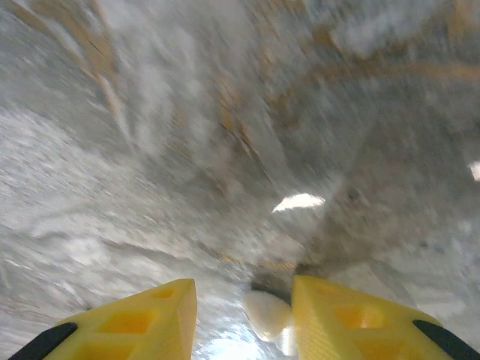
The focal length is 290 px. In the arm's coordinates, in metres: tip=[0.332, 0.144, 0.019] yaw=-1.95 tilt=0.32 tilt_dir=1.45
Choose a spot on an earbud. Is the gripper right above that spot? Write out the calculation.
Earbud: pixel (266, 313)
Going straight down, the gripper lands at: (250, 275)
Offset right in the picture: about 0.007 m
Offset up in the picture: about -0.009 m
Picture right, in the arm's axes = (cos(yaw), sin(yaw)) = (cos(-1.95), sin(-1.95)) = (-0.370, -0.929)
Picture up, in the arm's axes = (-sin(yaw), cos(yaw)) = (0.929, -0.370)
Move = offset right * picture right + offset up * picture up = 0.007 * (-0.370, -0.929) + (-0.009) * (0.929, -0.370) = (-0.011, -0.003) m
New position = tip + move = (0.332, 0.144) + (-0.011, -0.003) = (0.321, 0.141) m
Length of the move = sqrt((-0.011)^2 + (-0.003)^2) = 0.011 m
Lined up (within 0.02 m)? 0.011 < 0.02, so yes
